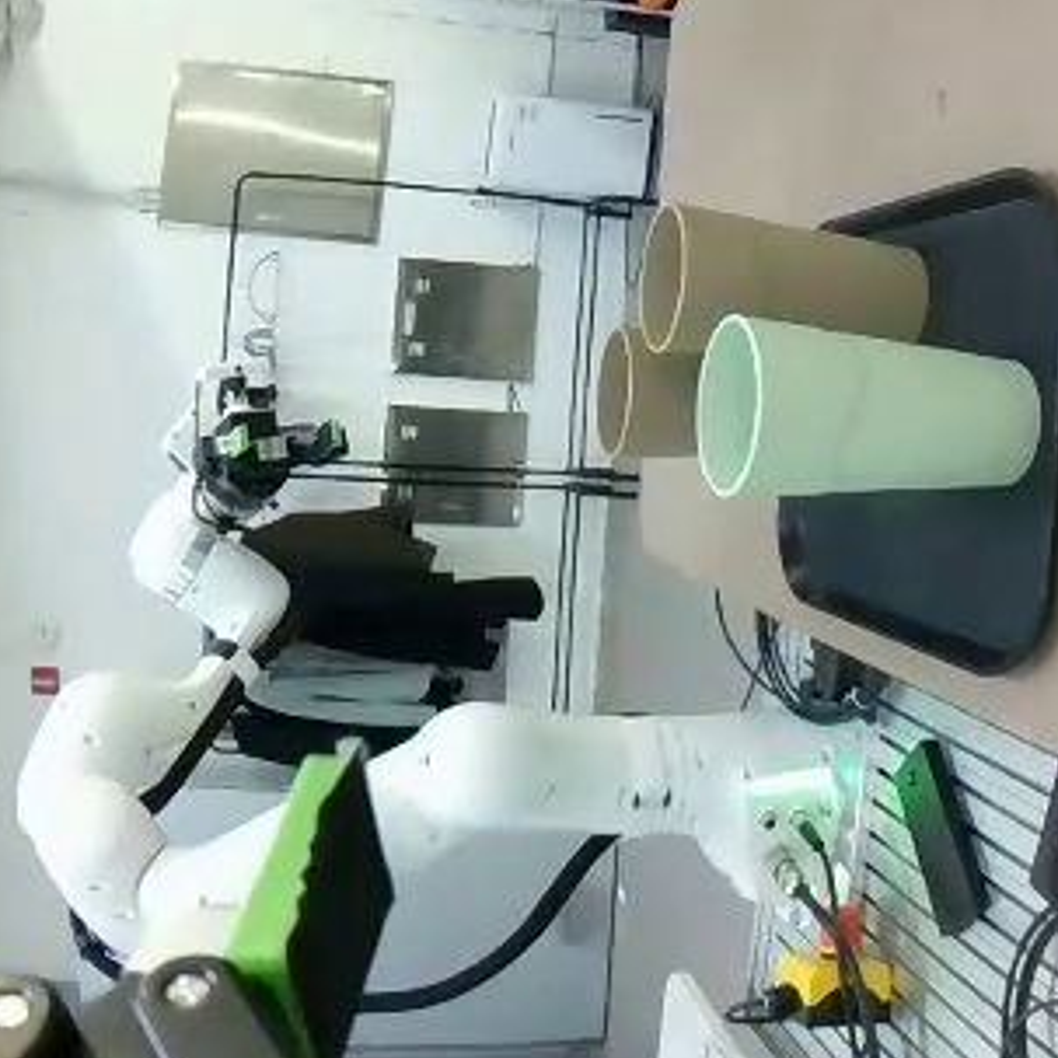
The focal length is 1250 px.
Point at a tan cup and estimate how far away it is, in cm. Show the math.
Position in the image: (717, 267)
Opposite edges: (644, 279), (927, 279)
Size in pixels = 927 − 644 = 283 px
Real size ≈ 17.0 cm
Distance from the camera = focal length × real size ÷ size in pixels = 1250 × 17.0 ÷ 283 = 75.1 cm
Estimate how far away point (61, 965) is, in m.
4.265
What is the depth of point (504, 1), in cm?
457.3
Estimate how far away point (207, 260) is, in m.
4.334
